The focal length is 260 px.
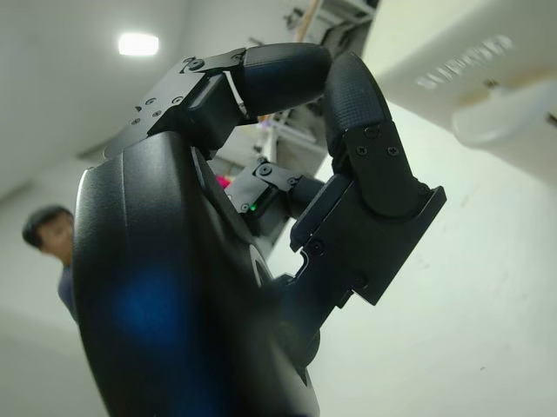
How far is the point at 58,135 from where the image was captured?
7.657ft

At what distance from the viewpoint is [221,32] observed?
3.051 meters

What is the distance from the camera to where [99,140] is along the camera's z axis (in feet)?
8.879

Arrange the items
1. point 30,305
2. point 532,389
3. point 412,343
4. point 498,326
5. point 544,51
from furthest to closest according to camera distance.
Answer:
point 30,305 > point 412,343 > point 498,326 > point 532,389 > point 544,51

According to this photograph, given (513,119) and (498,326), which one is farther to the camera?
(498,326)

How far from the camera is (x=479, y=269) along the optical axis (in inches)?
7.99

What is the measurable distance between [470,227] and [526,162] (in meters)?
0.102

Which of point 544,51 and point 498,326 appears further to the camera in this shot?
point 498,326

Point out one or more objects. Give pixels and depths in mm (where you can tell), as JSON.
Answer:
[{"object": "person", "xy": [48, 239]}, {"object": "lever knob", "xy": [505, 122], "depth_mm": 88}]

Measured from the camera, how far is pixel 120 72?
2.603 metres

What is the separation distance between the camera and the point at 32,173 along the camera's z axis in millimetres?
2268

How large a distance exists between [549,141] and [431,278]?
167 mm

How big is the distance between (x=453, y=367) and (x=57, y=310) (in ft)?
7.633

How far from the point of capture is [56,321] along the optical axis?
171.7cm

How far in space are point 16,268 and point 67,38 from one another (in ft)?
6.106

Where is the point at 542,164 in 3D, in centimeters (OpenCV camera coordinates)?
(14.2, -1.9, 13.2)

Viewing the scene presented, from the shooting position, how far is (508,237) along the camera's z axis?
0.624ft

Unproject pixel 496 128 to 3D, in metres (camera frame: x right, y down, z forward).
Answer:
(0.080, -0.026, 0.090)
